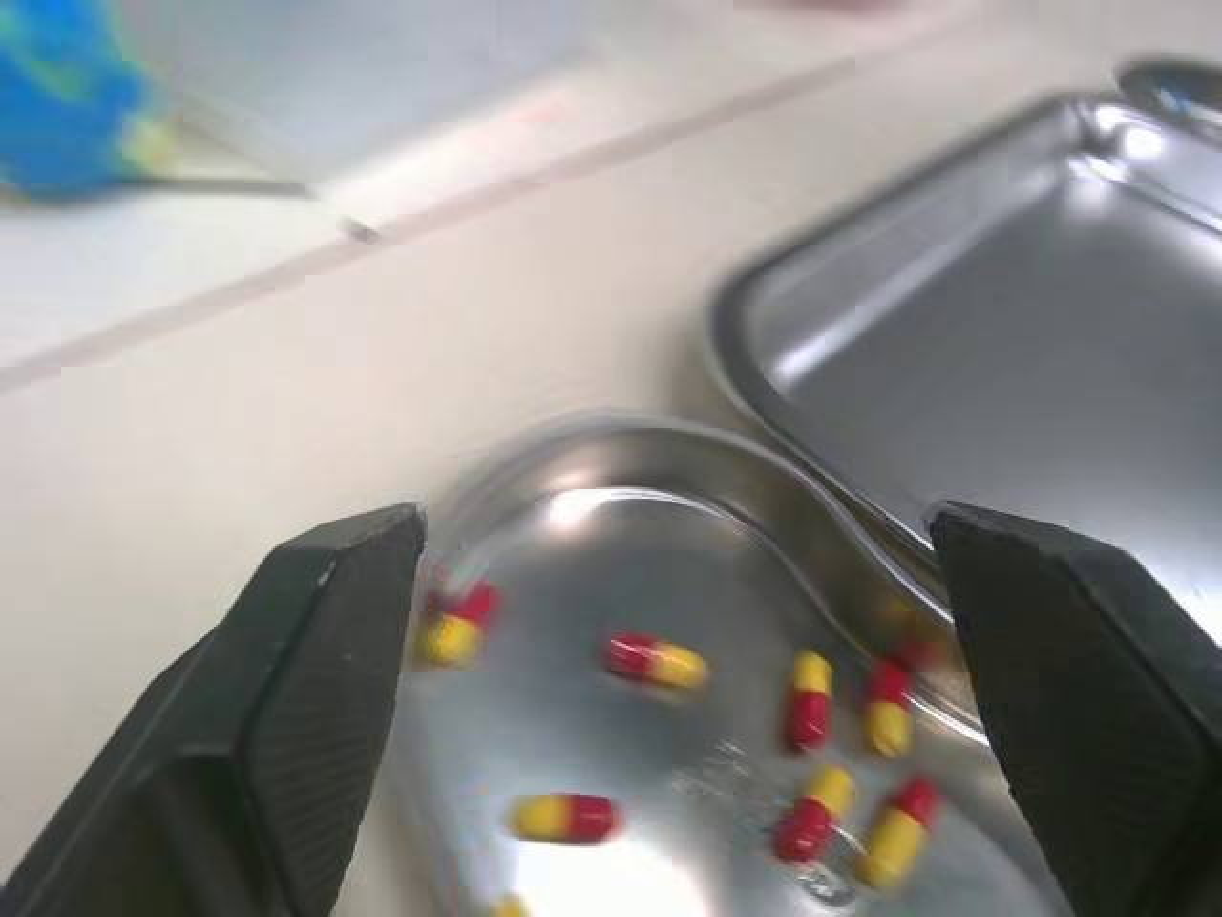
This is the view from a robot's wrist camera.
farther item, the tray located at x=673, y=530 vs the red-yellow capsule located at x=562, y=816 - The tray
the red-yellow capsule located at x=562, y=816 measured length - 20 mm
